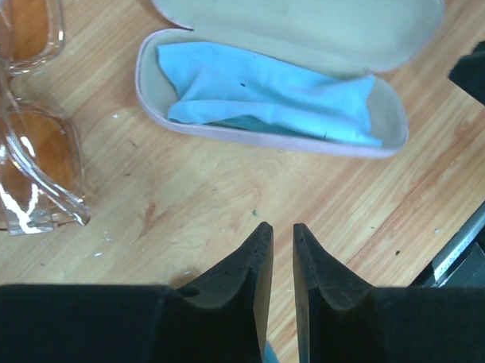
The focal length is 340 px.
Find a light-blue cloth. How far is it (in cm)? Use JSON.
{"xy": [244, 90], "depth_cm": 19.3}
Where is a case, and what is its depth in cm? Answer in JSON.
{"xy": [344, 34], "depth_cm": 21.6}
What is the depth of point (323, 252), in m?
0.107
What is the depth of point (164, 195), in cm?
20.9
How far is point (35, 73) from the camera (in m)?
0.171
